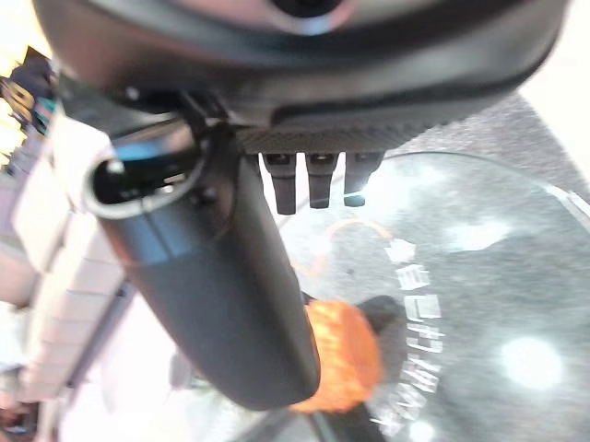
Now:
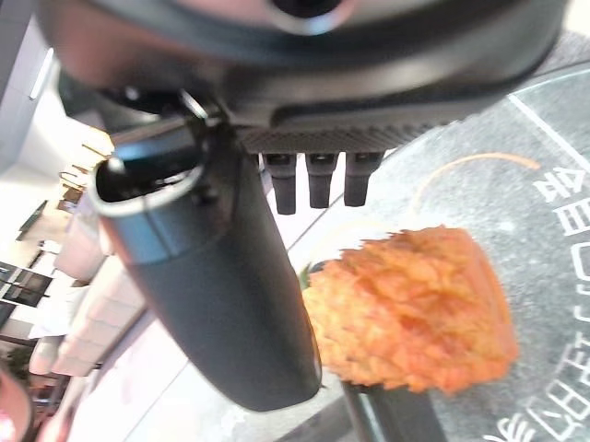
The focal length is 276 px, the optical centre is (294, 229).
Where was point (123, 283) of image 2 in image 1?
[72, 301]
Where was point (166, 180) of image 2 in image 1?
on the gripper
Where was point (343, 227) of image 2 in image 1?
hidden
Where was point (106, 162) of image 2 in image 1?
on the gripper
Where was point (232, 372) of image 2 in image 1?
on the gripper
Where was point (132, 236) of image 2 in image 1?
on the gripper
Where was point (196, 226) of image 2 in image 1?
on the gripper
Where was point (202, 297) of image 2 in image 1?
on the gripper
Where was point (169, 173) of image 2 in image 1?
on the gripper
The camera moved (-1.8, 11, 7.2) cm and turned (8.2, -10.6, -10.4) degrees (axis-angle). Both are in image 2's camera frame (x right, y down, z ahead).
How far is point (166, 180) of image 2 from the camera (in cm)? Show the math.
In image 1: it moves with the camera, so can't triangulate
Estimated depth ≈ 5.2 cm
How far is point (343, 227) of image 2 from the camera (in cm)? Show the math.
In image 1: hidden, so can't triangulate
Estimated depth ≈ 29.6 cm
